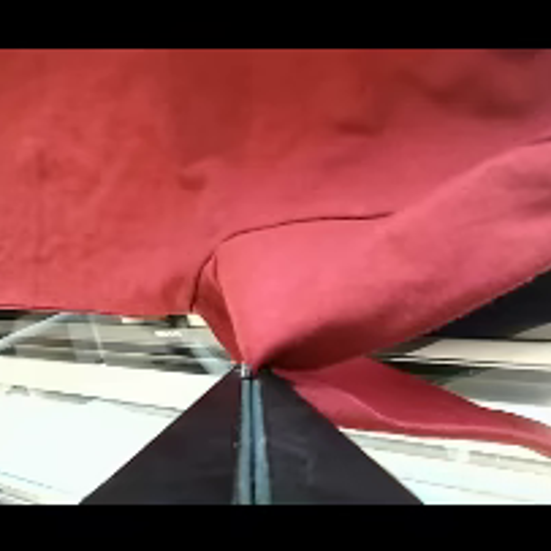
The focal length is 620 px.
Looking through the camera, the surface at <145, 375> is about 41.0 centimetres away.
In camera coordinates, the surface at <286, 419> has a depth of 12.6 centimetres.
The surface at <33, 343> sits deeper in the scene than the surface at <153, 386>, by 6.3 centimetres.
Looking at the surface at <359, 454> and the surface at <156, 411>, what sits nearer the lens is the surface at <359, 454>.
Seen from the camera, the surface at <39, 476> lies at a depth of 50.3 centimetres.
